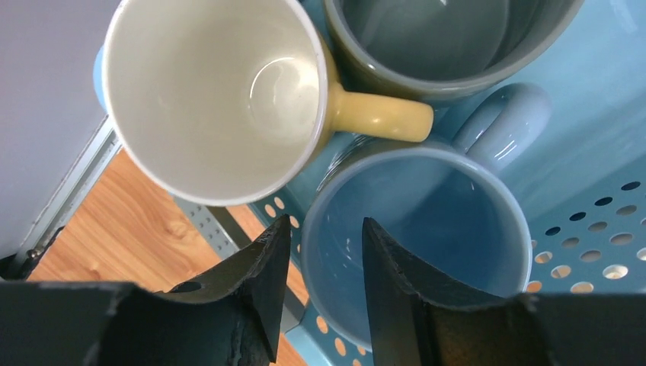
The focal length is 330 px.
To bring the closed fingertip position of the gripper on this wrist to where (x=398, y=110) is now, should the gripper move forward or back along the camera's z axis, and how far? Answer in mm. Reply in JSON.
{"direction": "back", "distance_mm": 38}

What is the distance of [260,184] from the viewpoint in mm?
122

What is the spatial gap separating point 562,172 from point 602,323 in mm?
202

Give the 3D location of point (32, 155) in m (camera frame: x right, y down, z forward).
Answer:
(-0.221, -0.023, 0.243)

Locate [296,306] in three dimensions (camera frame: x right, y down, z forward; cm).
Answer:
(-1.5, 5.5, 15.2)

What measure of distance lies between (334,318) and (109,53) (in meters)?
0.13

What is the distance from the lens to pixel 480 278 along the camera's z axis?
14.8cm

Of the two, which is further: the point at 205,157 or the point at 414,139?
the point at 205,157

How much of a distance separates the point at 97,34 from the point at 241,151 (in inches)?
5.41

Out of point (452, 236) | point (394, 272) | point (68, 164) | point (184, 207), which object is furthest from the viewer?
point (68, 164)

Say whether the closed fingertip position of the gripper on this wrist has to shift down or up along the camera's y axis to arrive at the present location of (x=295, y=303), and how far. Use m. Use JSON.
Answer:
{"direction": "down", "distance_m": 0.037}

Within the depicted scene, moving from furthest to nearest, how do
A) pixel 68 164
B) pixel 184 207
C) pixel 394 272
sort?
pixel 68 164 → pixel 184 207 → pixel 394 272

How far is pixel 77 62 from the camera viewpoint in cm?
21.1

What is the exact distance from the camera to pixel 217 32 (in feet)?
0.45

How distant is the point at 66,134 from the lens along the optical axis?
0.833 ft

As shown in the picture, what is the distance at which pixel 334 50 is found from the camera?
0.13 meters

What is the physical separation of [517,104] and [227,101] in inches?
5.40

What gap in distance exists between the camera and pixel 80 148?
0.28 metres

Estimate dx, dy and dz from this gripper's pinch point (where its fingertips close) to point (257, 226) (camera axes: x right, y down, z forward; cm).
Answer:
(-4.8, 1.1, 7.9)

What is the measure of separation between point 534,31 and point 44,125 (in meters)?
0.30

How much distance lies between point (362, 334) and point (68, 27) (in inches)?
9.19

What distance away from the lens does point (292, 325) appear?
0.15 meters

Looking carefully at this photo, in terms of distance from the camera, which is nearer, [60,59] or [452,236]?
[452,236]

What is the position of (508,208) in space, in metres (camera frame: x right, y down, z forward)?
(0.067, 0.008, 0.123)

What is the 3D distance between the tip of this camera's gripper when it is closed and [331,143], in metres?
0.07

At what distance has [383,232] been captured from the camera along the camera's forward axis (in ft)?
0.40

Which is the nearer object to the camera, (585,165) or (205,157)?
(205,157)
